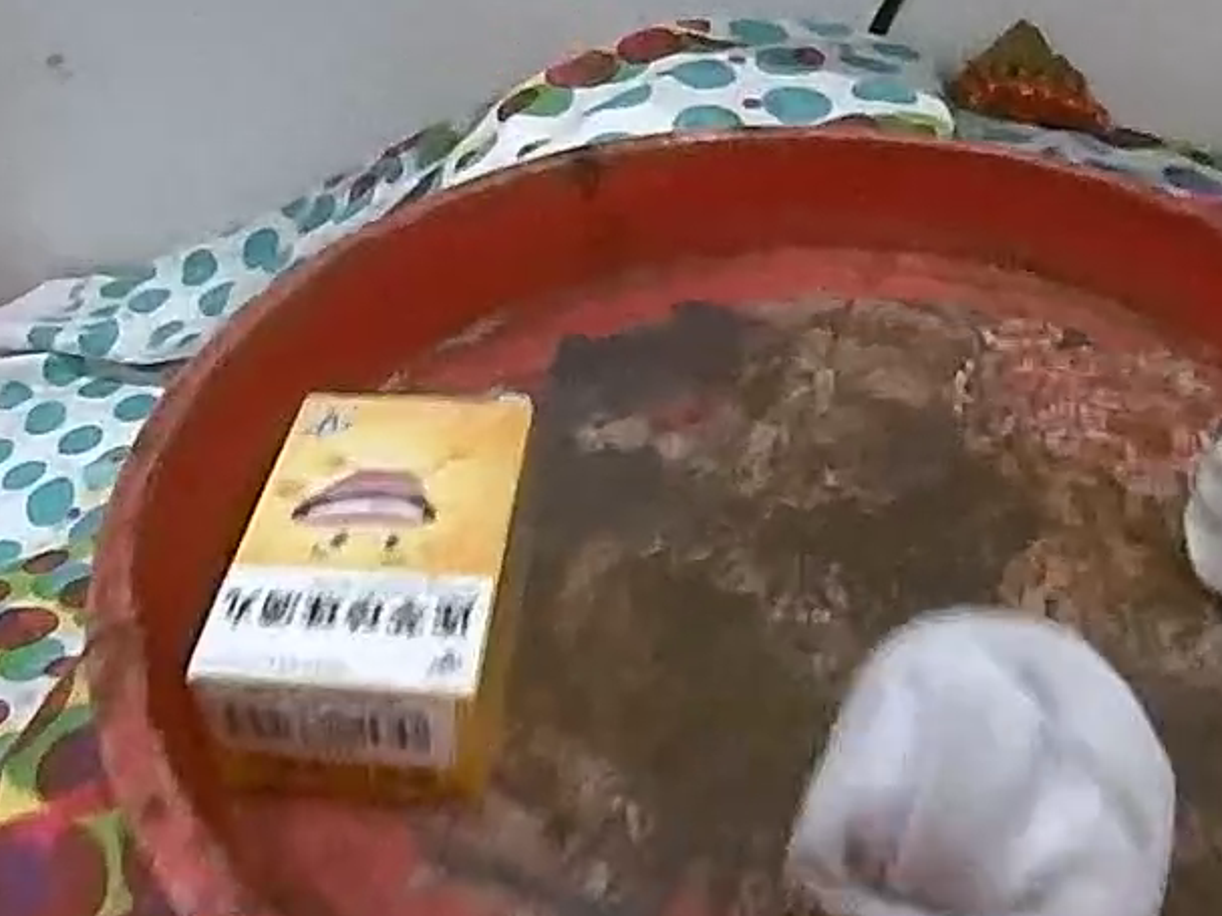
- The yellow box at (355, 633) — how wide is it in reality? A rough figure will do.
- Side to side, the width of the yellow box at (355, 633) is about 0.05 m.
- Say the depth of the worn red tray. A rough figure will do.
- The estimated depth of the worn red tray from the camera is 0.31 m.
